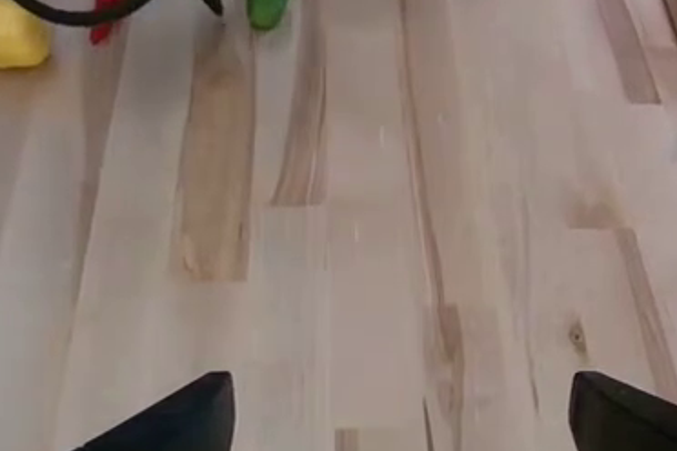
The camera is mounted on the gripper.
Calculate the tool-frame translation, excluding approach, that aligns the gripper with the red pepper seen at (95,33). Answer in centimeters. To line the gripper up with the red pepper seen at (95,33) in its own frame, it should move 18.5cm to the left and 8.6cm up.
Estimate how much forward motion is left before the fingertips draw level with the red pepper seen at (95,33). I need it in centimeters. The axial distance from the jaws to the red pepper seen at (95,33) is 32.8cm.
